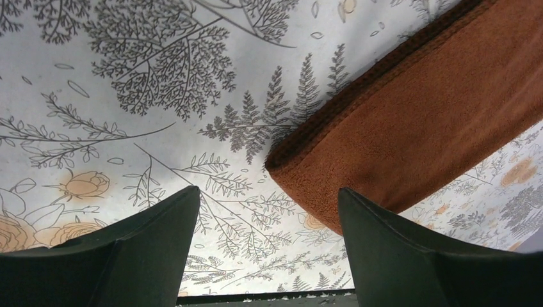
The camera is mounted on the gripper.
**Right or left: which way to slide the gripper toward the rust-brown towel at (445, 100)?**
right

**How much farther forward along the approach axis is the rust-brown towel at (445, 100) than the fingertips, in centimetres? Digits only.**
7.6

